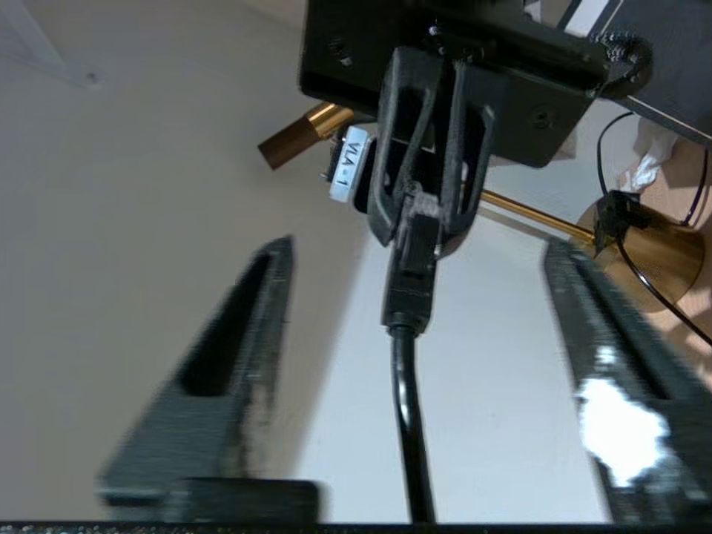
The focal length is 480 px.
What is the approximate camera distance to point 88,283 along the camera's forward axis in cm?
41.6

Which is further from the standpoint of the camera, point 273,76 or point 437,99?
point 273,76

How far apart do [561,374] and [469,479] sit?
0.175 m

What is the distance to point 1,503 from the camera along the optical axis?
1.065 ft

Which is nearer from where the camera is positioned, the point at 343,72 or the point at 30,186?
the point at 343,72

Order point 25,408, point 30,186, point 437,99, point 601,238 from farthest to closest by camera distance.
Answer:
point 601,238, point 30,186, point 25,408, point 437,99

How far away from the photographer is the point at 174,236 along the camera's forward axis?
1.516 feet

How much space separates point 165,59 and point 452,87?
0.515 metres

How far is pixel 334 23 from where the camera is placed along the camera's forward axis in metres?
0.173

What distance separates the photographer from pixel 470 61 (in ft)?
0.555

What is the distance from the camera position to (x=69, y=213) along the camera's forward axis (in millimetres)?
442

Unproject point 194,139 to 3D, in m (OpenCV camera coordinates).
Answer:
(-0.174, -0.137, 0.527)

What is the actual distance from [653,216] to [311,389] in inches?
17.49

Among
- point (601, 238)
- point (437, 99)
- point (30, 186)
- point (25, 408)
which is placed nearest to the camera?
point (437, 99)

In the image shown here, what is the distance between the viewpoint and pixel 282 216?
1.679 feet

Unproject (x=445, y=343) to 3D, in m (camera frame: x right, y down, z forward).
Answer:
(0.095, 0.082, 0.510)

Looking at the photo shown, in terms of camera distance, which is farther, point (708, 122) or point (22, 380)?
point (708, 122)

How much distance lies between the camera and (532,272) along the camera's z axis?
60.3 cm

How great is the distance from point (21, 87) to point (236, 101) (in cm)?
20.9

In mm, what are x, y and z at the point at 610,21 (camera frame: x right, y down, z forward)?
(232, -225, 430)

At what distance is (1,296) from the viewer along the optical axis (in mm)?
391

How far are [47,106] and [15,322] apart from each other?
0.768 feet

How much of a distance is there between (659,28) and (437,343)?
364mm
